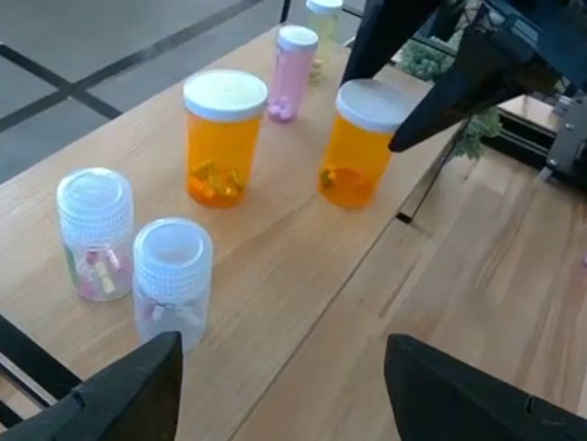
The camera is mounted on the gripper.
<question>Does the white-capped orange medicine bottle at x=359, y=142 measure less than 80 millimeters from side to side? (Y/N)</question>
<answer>Y</answer>
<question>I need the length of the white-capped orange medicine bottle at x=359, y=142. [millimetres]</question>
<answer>78 millimeters</answer>
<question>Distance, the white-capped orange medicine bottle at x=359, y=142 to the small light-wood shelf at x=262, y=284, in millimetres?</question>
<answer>100 millimeters</answer>
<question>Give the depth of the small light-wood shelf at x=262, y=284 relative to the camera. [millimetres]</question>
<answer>269 millimeters</answer>
